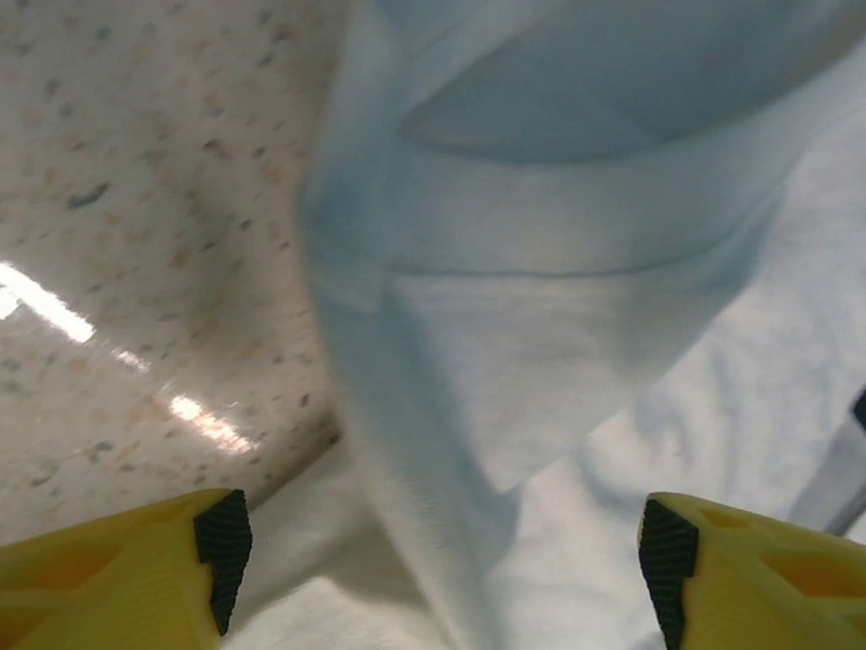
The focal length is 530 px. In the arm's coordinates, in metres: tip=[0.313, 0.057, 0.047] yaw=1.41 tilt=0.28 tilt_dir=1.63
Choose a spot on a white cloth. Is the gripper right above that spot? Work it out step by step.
White cloth: at (521, 396)
Going straight down, the gripper lands at: (401, 414)
Offset right in the image ≈ 0.030 m
Offset up in the image ≈ 0.000 m
Image right, in the arm's axes = (cos(yaw), sin(yaw)) = (cos(1.41), sin(1.41)) = (0.160, 0.987)
Image up, in the arm's axes = (-sin(yaw), cos(yaw)) = (-0.987, 0.160)
Move = offset right × image right + offset up × image up = 0.030 × (0.160, 0.987) + 0.000 × (-0.987, 0.160) = (0.005, 0.030) m
Target = tip + move = (0.313, 0.057) + (0.005, 0.030) = (0.318, 0.087) m
Length of the move = √(0.005² + 0.030²) = 0.030 m
Lined up (within 0.02 m)? 0.030 ≥ 0.02, so no
